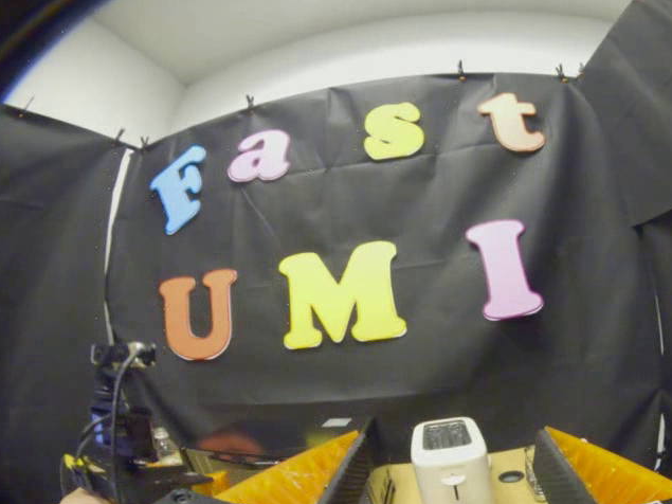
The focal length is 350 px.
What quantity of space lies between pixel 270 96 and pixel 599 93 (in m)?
1.223

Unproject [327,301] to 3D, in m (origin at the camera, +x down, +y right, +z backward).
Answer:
(0.153, -0.026, -0.945)

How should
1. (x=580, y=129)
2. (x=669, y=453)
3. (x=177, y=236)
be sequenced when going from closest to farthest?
(x=669, y=453), (x=580, y=129), (x=177, y=236)

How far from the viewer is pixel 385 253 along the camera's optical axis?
934mm

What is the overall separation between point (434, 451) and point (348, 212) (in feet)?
2.456

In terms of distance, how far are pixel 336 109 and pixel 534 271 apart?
89.5 centimetres

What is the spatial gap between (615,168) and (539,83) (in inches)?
18.68

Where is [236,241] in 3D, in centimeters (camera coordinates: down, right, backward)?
(-4.5, -32.4, -107.3)

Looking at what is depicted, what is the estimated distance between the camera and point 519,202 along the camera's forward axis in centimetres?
84.8

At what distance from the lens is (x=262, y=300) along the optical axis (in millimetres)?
1002

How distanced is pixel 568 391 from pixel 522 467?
0.916ft

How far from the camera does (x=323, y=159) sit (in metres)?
1.072

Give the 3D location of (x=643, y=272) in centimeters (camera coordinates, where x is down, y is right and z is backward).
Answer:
(2.8, 81.6, -64.3)

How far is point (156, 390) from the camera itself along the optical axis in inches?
36.23

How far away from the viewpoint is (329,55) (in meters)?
1.361

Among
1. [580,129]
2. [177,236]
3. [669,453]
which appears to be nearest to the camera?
[669,453]

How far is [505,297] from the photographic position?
79.3 centimetres

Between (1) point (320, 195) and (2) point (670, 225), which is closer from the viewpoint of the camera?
(2) point (670, 225)

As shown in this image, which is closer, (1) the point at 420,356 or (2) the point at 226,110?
(1) the point at 420,356

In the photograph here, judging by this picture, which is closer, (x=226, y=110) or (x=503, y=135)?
(x=503, y=135)

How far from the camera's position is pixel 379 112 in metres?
1.074

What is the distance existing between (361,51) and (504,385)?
62.85 inches

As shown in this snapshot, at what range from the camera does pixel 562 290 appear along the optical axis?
2.468 ft
